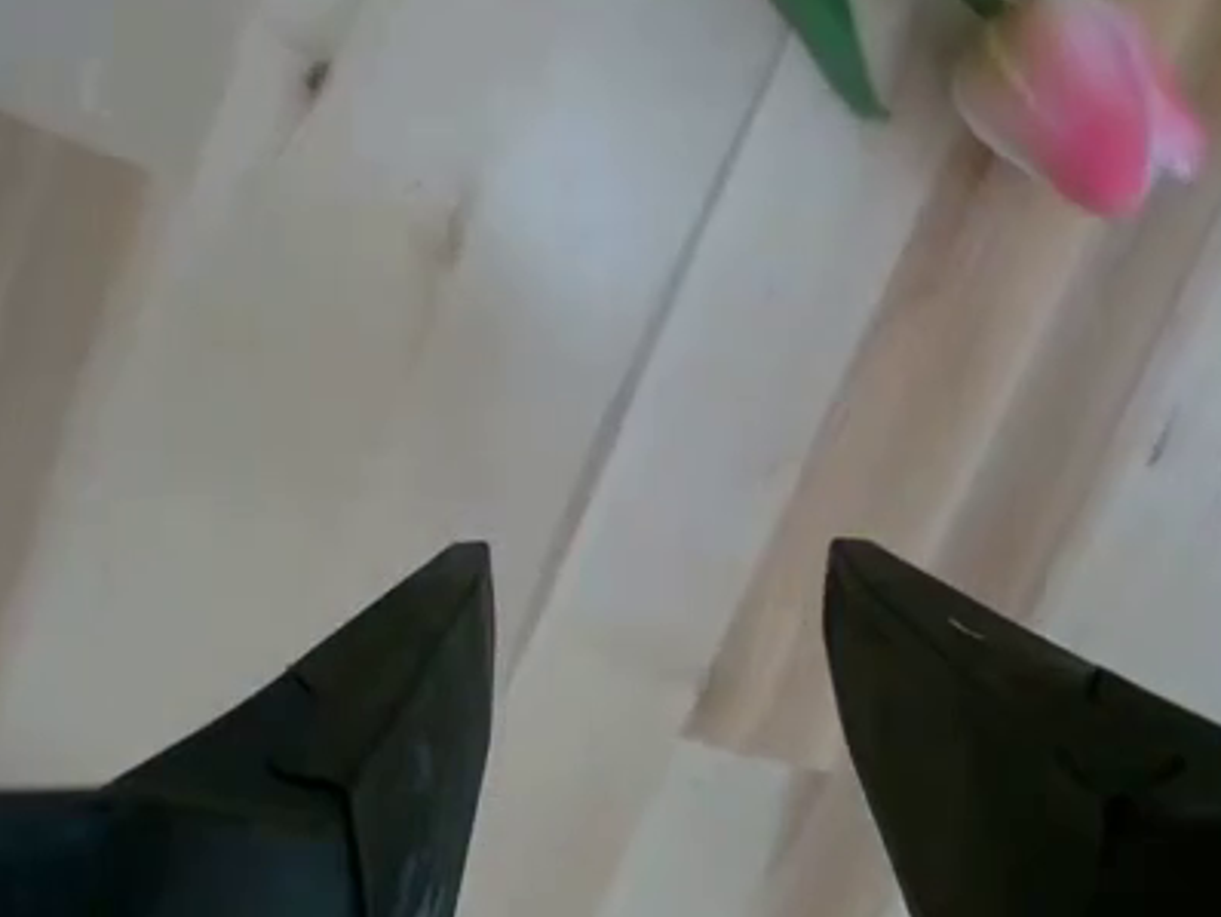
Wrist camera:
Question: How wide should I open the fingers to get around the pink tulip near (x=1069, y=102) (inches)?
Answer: 1.6 in

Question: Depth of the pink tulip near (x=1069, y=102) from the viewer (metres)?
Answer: 0.174 m

